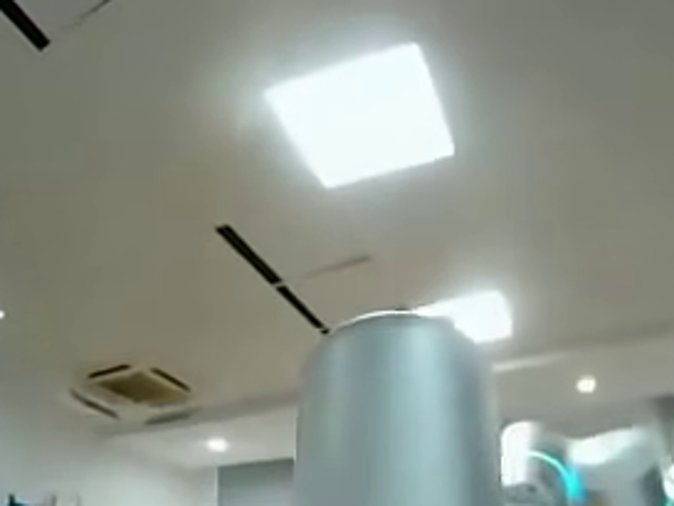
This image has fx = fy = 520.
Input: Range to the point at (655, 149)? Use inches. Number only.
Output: 82.3
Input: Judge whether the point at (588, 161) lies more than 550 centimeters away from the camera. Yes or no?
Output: no
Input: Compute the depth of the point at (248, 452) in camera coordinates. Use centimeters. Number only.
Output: 522.2
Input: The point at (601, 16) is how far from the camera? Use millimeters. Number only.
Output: 1609
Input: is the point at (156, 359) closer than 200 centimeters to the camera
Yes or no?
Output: no
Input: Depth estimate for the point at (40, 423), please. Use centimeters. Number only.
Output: 420.1
